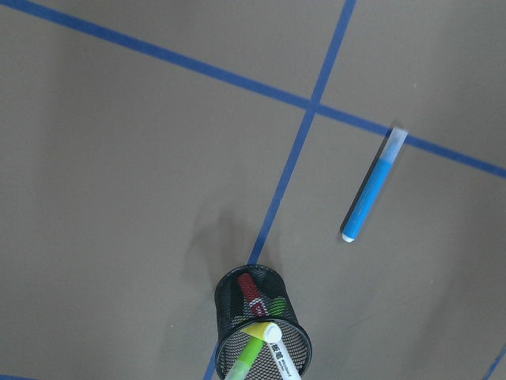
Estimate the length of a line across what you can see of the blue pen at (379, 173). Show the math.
Physical size ~ 13.1 cm
Edge pixels: (346, 240), (401, 129)
Apparent size = sqrt((401 - 346)**2 + (240 - 129)**2) = 124 px
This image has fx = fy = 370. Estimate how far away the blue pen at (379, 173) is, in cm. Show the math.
Distance from the camera = focal length * physical size / apparent size = 370 * 13.1 / 124 = 39.1 cm
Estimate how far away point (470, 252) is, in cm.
44.9
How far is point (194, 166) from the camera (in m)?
0.366
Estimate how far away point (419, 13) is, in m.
0.347
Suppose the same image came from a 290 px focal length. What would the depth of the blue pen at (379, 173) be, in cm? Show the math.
Distance from the camera = focal length * physical size / apparent size = 290 * 13.1 / 124 = 30.6 cm
